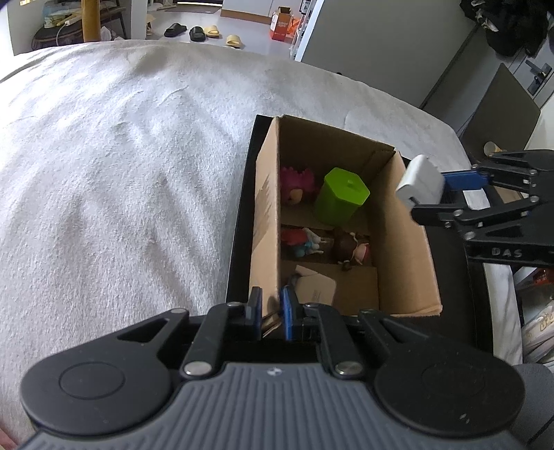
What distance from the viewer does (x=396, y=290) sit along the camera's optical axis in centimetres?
25.1

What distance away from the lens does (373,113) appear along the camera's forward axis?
1.770 ft

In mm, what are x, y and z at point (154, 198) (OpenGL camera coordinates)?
(-141, 38, -282)

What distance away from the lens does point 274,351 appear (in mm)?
218

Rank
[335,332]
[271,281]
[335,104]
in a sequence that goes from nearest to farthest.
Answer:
1. [335,332]
2. [271,281]
3. [335,104]

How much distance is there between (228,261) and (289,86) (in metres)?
0.425

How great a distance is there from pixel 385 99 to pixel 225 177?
55.0 centimetres

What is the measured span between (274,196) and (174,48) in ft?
1.951

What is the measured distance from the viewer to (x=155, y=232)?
0.263 m

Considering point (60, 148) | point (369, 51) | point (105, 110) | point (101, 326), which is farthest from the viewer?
point (369, 51)

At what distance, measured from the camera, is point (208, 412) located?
0.142 ft

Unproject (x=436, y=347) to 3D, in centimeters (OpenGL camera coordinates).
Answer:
(4.8, -3.5, -6.0)

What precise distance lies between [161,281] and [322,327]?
204mm

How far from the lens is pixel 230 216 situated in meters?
0.297

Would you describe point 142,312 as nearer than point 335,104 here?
Yes

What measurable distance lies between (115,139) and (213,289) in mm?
273

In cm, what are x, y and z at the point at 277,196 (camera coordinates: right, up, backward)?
(0.2, 2.6, -19.3)

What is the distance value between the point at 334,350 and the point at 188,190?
0.906 feet

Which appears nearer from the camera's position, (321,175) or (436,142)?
(321,175)

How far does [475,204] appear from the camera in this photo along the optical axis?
47.1 cm

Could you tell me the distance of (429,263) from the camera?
211mm

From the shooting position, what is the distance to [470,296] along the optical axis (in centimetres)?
33.6

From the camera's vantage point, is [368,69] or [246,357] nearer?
[246,357]
